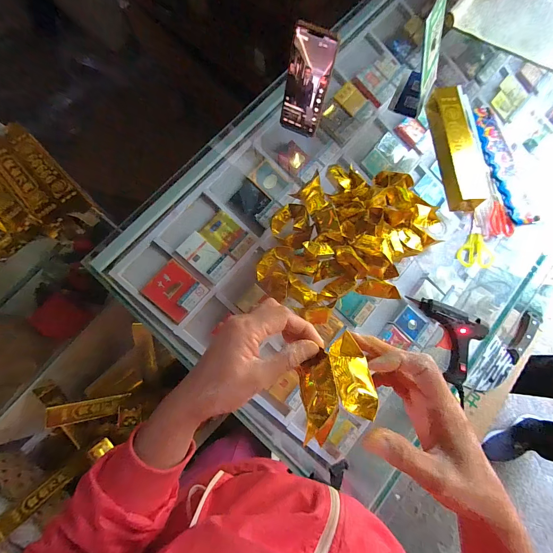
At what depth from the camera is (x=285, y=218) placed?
1.669 feet

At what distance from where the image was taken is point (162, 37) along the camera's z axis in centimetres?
134.9

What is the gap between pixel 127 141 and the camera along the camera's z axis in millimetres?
1617

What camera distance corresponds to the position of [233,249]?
1.849 feet

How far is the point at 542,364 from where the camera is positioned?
2.998ft

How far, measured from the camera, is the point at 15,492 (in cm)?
67.3

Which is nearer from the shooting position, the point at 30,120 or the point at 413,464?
the point at 413,464

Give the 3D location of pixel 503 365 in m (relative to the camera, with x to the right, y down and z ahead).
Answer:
(0.500, 0.196, 0.655)

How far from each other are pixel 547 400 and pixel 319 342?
4.800ft

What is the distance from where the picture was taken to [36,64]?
4.869ft

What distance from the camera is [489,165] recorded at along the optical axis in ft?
1.742

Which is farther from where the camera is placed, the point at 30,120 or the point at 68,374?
the point at 30,120

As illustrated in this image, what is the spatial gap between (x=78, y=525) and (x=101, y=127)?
5.982ft

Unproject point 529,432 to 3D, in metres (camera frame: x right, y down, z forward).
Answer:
(0.866, 0.534, 1.015)

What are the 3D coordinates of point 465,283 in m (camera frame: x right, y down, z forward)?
(0.433, 0.016, 0.682)

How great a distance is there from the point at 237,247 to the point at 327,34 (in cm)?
36.1

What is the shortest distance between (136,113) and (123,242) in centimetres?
139.5

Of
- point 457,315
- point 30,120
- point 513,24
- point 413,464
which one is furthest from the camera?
point 30,120

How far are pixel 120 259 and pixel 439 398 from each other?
20.35 inches

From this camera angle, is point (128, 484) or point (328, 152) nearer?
point (128, 484)

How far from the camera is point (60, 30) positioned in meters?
1.420

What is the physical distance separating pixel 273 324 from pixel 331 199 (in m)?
0.323

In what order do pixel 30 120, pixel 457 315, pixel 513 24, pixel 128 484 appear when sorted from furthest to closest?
pixel 30 120 → pixel 513 24 → pixel 457 315 → pixel 128 484
